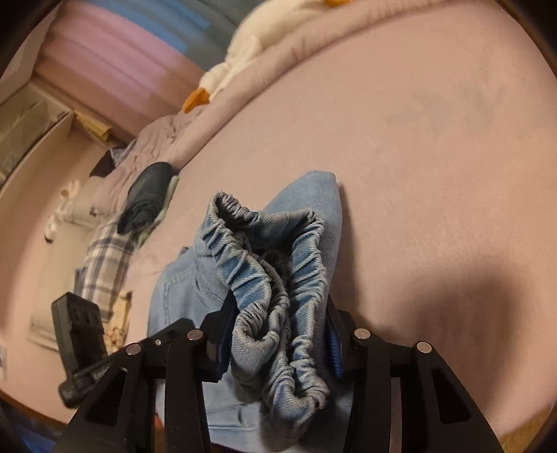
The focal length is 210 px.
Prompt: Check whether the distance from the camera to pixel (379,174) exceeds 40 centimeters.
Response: no

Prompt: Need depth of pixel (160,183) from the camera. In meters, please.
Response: It's 0.566 meters away.

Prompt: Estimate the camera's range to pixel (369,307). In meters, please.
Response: Roughly 0.115 meters from the viewpoint.

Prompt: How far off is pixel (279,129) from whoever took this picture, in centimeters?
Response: Somewhere near 30.1 centimeters.

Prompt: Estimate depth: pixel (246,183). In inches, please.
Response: That's 11.3 inches.

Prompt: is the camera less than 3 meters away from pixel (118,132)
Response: yes

